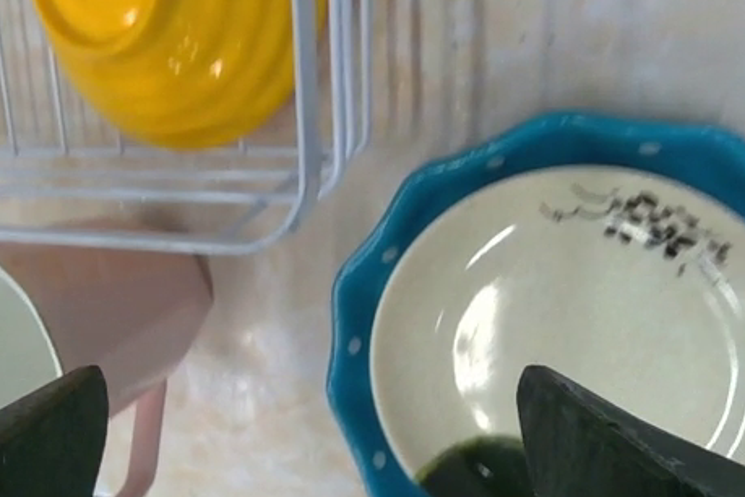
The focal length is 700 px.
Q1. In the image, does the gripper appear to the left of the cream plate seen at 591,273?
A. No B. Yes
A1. B

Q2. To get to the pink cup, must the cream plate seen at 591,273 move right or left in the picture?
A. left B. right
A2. A

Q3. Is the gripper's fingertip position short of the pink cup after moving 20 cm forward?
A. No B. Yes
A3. A

